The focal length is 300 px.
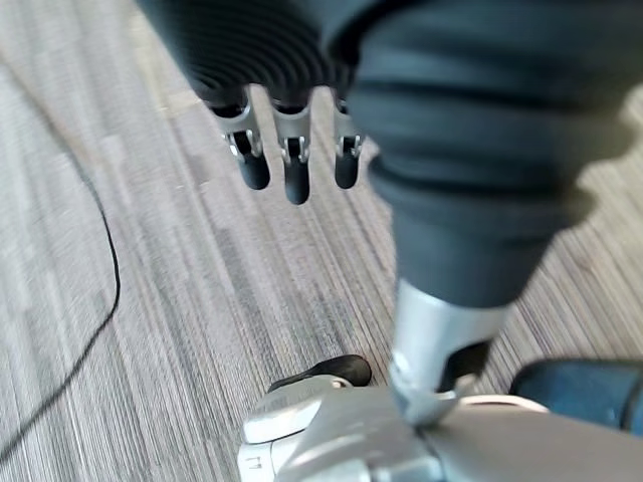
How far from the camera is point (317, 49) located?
0.064 meters

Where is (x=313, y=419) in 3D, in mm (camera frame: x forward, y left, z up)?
(174, 10, -97)

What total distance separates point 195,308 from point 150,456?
0.241 meters

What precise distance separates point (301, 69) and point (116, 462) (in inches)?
26.04

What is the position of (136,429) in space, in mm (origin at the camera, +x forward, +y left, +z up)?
(501, 322, -296)

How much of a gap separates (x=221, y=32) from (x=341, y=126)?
81 mm

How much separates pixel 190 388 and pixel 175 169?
425mm

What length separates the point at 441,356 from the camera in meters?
0.071

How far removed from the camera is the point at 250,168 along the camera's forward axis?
0.167 meters

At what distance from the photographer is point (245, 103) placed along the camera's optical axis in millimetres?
121

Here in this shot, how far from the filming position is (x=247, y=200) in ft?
2.019

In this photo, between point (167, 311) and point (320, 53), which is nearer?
point (320, 53)

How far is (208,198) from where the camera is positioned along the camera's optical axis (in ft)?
2.009

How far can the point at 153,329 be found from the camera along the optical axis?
54.3 centimetres

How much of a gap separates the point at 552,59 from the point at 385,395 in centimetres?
15.3

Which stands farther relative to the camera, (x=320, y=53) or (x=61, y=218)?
(x=61, y=218)

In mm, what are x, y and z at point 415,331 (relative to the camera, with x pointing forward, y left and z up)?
(71, -20, -19)

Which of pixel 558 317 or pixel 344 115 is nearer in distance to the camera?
pixel 344 115

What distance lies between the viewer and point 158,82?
67.7cm

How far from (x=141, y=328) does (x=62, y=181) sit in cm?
34.6

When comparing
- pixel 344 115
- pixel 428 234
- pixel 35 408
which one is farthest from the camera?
pixel 35 408

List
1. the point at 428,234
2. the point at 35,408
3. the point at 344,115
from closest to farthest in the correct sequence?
the point at 428,234
the point at 344,115
the point at 35,408

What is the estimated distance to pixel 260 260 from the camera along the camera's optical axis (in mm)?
584
